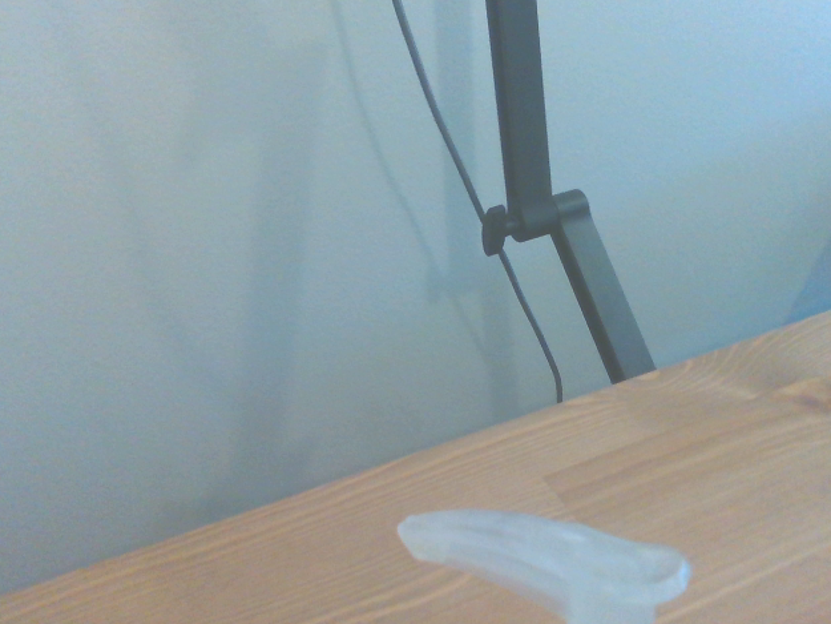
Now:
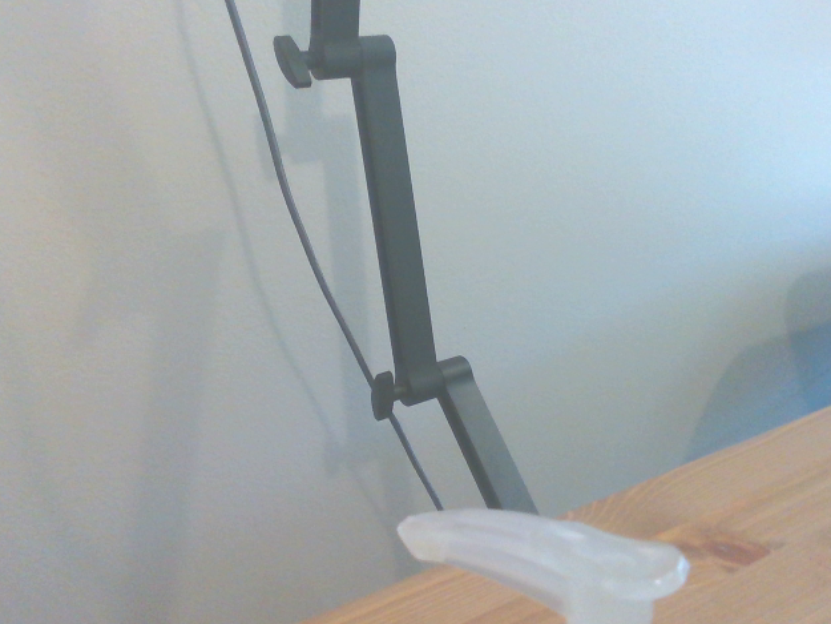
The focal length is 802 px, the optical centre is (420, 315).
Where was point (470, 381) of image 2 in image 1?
[586, 217]
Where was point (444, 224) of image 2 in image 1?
[565, 37]
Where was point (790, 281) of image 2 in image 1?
out of view
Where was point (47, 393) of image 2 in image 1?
[159, 213]
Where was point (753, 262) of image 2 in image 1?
out of view
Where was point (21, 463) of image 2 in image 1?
[139, 280]
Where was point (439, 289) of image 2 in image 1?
[554, 112]
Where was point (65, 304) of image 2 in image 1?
[171, 123]
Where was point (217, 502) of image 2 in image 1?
[323, 324]
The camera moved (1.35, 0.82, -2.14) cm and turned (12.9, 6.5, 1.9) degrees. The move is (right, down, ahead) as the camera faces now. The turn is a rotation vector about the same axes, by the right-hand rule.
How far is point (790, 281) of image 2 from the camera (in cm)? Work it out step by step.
Match in image 1: out of view, so can't triangulate
Estimated depth ~ 97.0 cm
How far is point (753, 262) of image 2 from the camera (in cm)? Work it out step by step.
Match in image 1: out of view, so can't triangulate
Estimated depth ~ 92.7 cm
